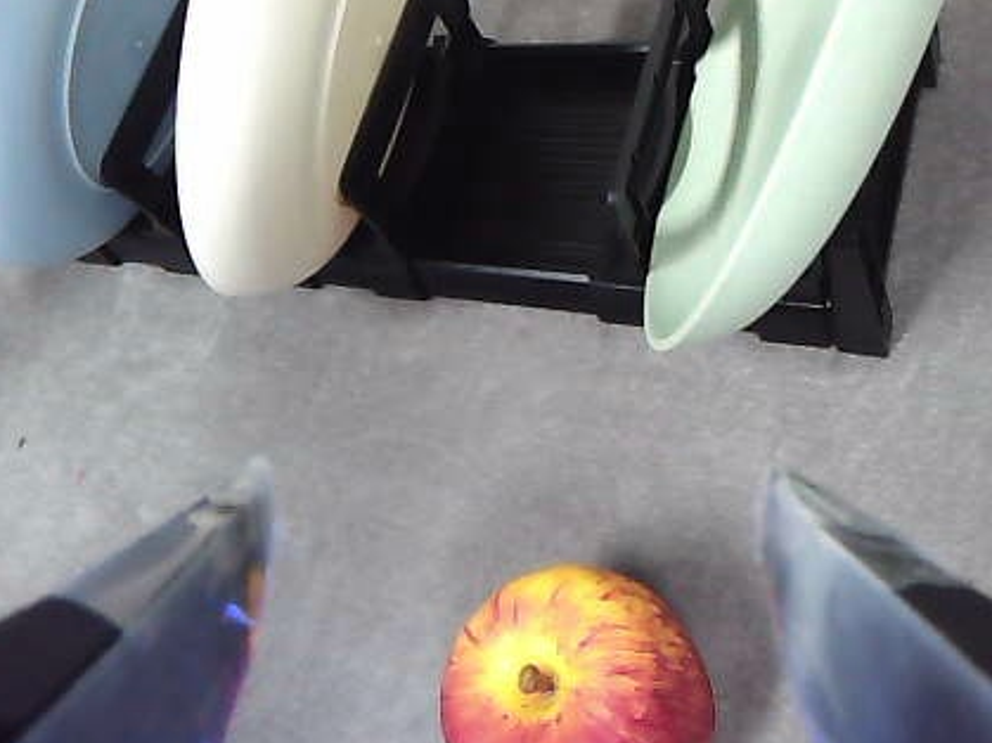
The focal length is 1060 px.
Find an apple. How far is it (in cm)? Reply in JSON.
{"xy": [578, 685], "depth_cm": 27.1}
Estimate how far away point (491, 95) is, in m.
0.448
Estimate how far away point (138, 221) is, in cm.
46.8
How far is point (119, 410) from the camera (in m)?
0.456
